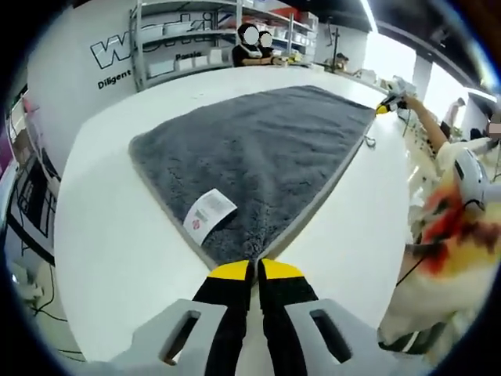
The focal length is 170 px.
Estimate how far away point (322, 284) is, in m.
0.113
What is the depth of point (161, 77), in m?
1.558
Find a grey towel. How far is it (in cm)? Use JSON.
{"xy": [266, 149], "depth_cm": 22.6}
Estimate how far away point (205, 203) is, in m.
0.155
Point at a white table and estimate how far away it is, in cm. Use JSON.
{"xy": [117, 251], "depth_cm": 12.0}
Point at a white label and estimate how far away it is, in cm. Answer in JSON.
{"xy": [208, 214], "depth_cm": 14.7}
